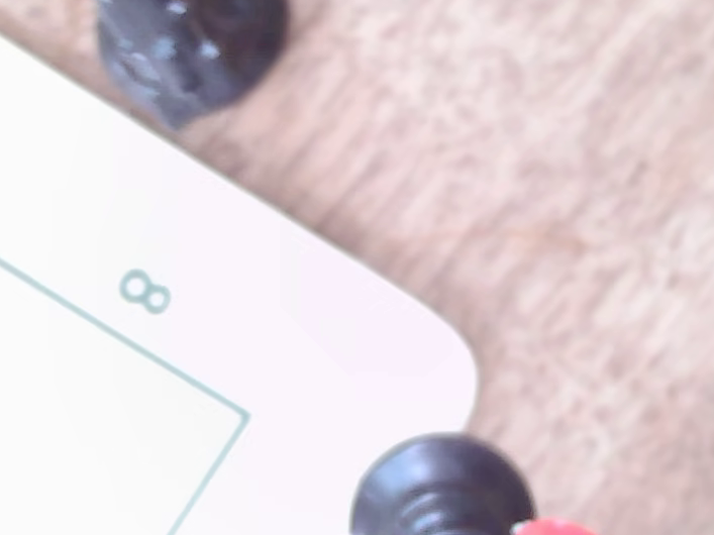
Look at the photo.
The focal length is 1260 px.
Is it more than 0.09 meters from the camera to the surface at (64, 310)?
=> yes
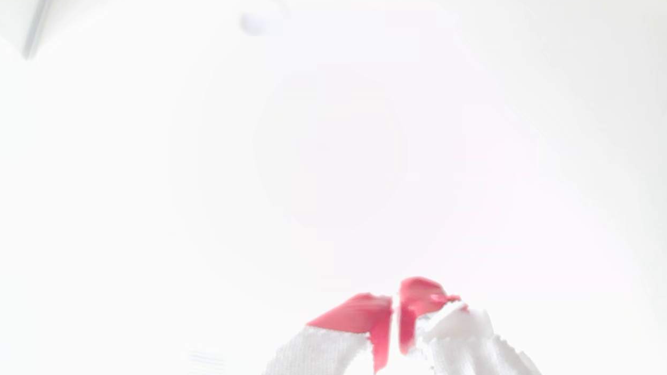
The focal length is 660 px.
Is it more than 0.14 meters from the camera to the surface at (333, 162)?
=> yes
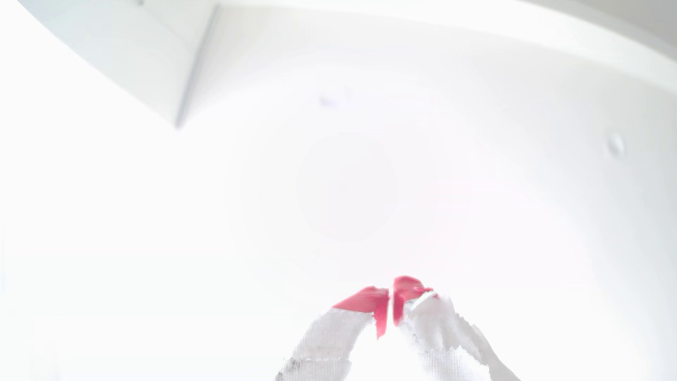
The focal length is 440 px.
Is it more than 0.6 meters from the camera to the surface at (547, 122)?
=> no
